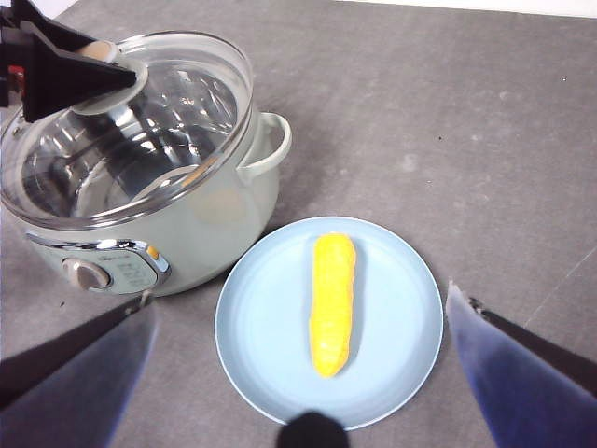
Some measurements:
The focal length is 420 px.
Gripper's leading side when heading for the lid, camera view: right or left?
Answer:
left
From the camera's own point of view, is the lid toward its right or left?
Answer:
left
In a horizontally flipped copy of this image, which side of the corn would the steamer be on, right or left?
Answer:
right
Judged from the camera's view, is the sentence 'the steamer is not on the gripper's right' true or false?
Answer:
true
